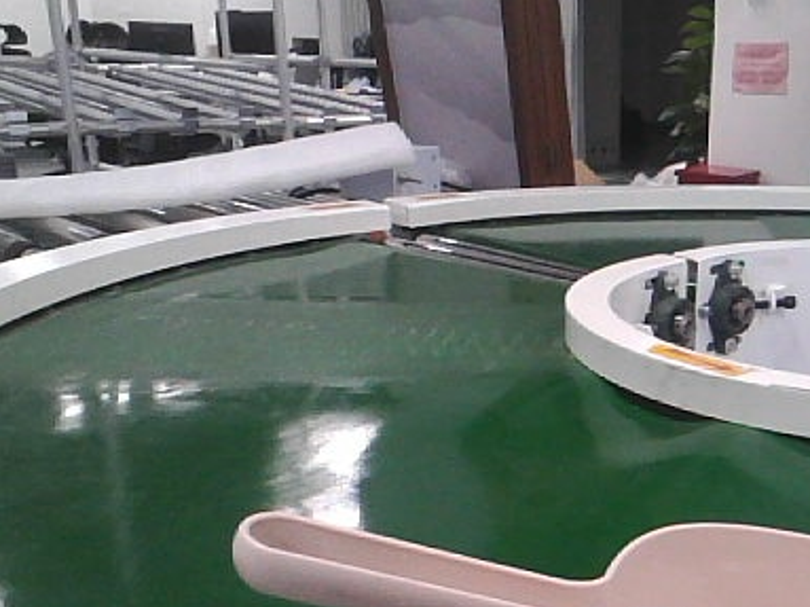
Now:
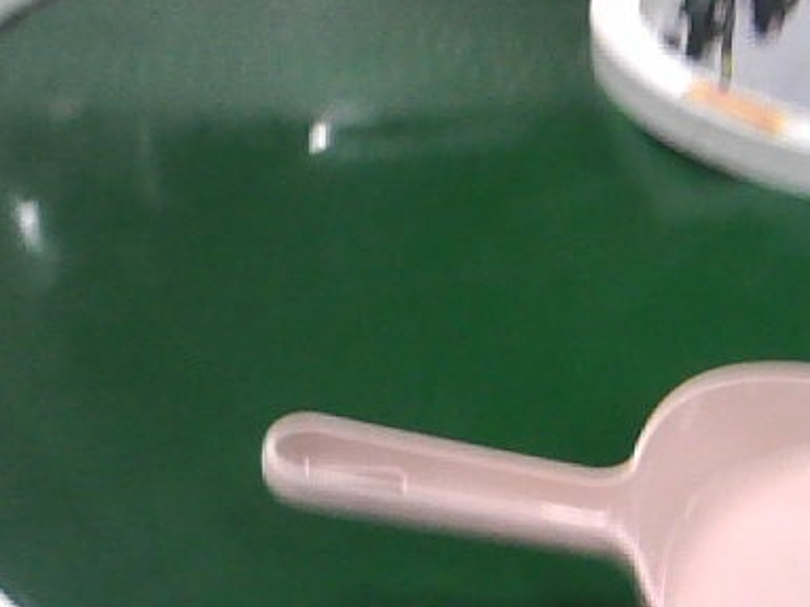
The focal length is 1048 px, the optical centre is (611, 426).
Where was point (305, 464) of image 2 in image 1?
[275, 547]
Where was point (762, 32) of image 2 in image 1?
[718, 344]
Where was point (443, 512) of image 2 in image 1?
[412, 606]
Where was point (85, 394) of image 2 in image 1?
[50, 585]
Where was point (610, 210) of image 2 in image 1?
[581, 445]
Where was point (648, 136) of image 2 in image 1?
[616, 394]
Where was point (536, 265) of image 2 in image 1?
[509, 484]
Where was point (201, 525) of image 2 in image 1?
out of view
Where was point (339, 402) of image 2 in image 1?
hidden
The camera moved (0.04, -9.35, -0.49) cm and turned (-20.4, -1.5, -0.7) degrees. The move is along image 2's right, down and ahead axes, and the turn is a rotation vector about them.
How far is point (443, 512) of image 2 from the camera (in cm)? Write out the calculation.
Same point in image 1: (412, 606)
Lens distortion: small
With the camera's turn undone = (412, 606) rotated by (20.4, 1.5, 0.7) degrees = (440, 227)
Shift in y = 227 - 512 = -285 px
Pixels from centre = 227 - 426 = -199 px
Depth = (focal length * move down - pixels from centre * move ahead) / shift = (1048 * (-9.35) - (-199) * (-0.49)) / (-285) = (-9798.8 - 97.51) / (-285) = -9896.31 / (-285) = 34.7 cm
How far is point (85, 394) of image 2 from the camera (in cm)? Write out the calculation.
Same point in image 1: (50, 585)
Lens distortion: small
With the camera's turn undone = (50, 585) rotated by (20.4, 1.5, 0.7) degrees = (79, 201)
Shift in y = 201 - 394 = -193 px
Pixels from centre = 201 - 426 = -225 px
Depth = (focal length * move down - pixels from centre * move ahead) / shift = (1048 * (-9.35) - (-225) * (-0.49)) / (-193) = (-9798.8 - 110.25) / (-193) = -9909.05 / (-193) = 51.3 cm
